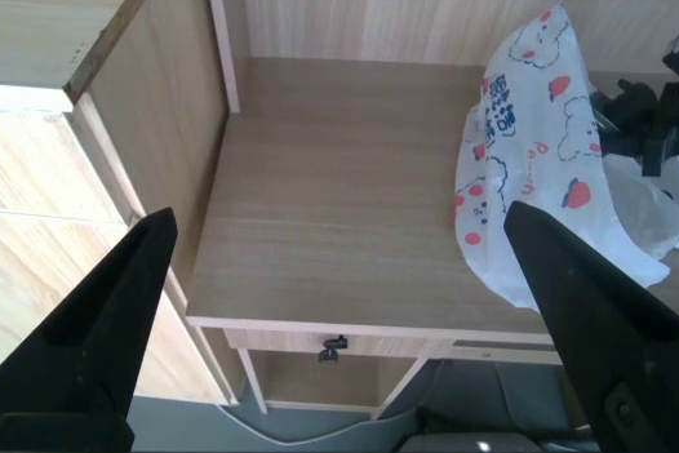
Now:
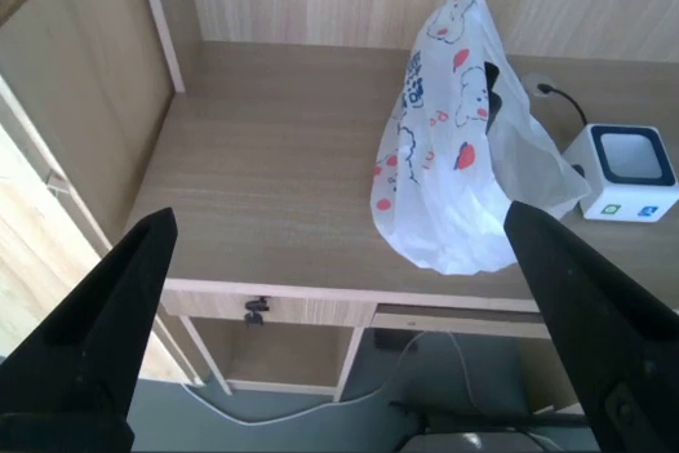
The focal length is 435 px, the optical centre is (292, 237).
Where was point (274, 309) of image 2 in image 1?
[350, 345]
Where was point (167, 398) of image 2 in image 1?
[200, 418]
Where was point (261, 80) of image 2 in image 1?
[318, 99]
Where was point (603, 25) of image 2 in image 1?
[674, 39]
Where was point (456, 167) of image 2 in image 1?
[565, 204]
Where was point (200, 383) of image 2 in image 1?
[235, 403]
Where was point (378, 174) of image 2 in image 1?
[461, 205]
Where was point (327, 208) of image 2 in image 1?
[405, 240]
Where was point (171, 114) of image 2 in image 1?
[228, 136]
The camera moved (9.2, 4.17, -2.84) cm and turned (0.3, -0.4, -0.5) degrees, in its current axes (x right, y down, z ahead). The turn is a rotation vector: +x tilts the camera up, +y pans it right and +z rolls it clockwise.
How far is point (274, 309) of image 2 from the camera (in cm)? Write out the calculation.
Same point in image 1: (350, 345)
Lens distortion: small
With the camera's turn undone = (350, 345) rotated by (-0.3, 0.4, 0.5) degrees = (352, 348)
Shift in x = 352 - 274 = 78 px
Pixels from centre = 352 - 292 = 60 px
Depth = (focal length * move right - pixels from centre * move ahead) / shift = (435 * 9.2 - 60 * (-2.84)) / 78 = (4002 - (-170.4)) / 78 = 4172.4 / 78 = 53.5 cm
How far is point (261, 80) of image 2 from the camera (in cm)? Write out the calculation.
Same point in image 1: (318, 99)
Lens distortion: small
With the camera's turn undone = (318, 99) rotated by (-0.3, 0.4, 0.5) degrees = (322, 102)
Shift in x = 322 - 261 = 61 px
Pixels from centre = 322 - 292 = 30 px
Depth = (focal length * move right - pixels from centre * move ahead) / shift = (435 * 9.2 - 30 * (-2.84)) / 61 = (4002 - (-85.2)) / 61 = 4087.2 / 61 = 67.0 cm
